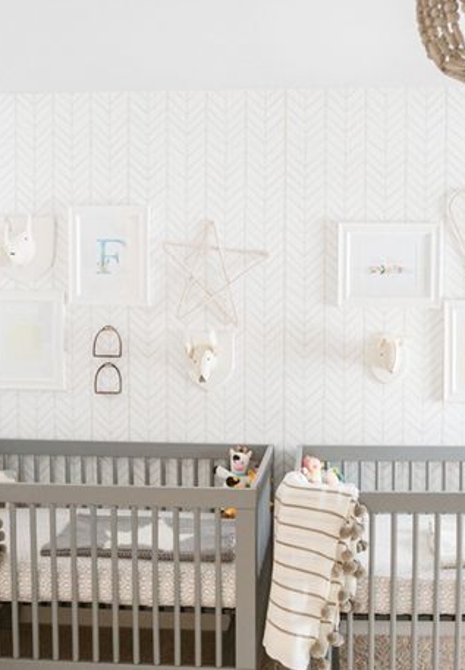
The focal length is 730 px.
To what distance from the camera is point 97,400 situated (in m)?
3.31

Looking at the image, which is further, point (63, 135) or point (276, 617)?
point (63, 135)

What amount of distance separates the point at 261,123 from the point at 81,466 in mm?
1707

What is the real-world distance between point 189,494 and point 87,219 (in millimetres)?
1384

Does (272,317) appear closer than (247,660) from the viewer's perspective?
No

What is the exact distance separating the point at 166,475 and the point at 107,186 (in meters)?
1.30

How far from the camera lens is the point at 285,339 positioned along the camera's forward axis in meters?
3.16

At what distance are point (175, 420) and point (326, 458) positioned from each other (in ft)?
2.24

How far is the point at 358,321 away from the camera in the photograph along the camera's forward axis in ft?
10.2

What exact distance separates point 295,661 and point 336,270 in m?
1.51

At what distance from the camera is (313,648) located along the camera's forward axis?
2343mm

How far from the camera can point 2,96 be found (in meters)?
3.22

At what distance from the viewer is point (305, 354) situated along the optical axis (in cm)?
316

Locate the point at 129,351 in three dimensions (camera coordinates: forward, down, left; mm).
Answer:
(3263, 64, 447)

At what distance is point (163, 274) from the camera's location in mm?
3203

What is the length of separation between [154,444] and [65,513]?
0.45 meters

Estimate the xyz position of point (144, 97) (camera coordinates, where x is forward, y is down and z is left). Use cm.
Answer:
(314, -105, 39)

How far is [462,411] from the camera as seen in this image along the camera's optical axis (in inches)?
123

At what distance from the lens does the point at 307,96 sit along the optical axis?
3.05 meters

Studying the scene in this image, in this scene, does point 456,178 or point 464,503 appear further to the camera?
point 456,178

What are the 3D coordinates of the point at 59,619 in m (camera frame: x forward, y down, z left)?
(2.72, 0.99, 0.60)
